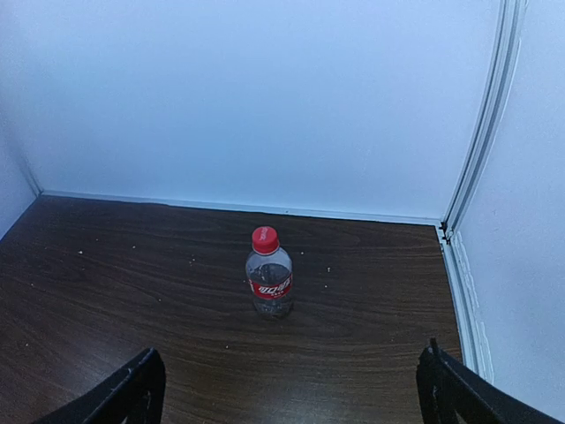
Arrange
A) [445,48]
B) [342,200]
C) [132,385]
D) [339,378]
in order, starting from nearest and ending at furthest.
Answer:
[132,385]
[339,378]
[445,48]
[342,200]

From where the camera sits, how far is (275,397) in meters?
0.344

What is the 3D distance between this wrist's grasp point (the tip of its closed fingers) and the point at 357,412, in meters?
0.322

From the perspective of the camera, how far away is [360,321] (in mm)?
426

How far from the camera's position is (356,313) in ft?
1.438

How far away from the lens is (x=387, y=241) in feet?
1.803

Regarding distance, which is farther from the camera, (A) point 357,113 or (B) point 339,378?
(A) point 357,113

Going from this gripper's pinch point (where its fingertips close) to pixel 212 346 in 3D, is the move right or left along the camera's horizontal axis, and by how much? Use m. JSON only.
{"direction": "left", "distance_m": 0.111}

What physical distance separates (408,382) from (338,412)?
0.106 meters

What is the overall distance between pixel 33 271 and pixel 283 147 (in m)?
0.621

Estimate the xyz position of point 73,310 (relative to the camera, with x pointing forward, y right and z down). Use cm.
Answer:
(43.5, -39.4, 18.5)

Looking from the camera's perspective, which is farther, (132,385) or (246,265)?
(246,265)

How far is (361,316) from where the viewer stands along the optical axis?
43.4 cm

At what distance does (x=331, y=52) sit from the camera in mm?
426

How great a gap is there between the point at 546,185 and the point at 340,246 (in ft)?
1.202

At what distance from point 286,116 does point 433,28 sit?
0.963ft

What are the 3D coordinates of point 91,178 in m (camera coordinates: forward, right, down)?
(0.682, -0.523, -0.084)

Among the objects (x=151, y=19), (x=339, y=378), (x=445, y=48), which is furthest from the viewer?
(x=151, y=19)

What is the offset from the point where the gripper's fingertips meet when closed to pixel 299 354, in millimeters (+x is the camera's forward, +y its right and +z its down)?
(299, 16, 150)

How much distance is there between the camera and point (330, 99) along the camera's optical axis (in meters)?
0.478

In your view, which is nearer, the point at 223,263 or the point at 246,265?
the point at 246,265

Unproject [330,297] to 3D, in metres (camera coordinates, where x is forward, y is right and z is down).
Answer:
(0.464, 0.070, 0.139)

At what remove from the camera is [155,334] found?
414 mm

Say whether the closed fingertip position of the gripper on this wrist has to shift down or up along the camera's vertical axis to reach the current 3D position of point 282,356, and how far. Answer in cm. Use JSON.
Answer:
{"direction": "down", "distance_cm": 15.2}

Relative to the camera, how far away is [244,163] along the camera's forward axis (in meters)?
0.587

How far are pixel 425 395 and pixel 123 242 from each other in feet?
2.045

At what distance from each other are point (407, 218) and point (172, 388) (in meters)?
0.538
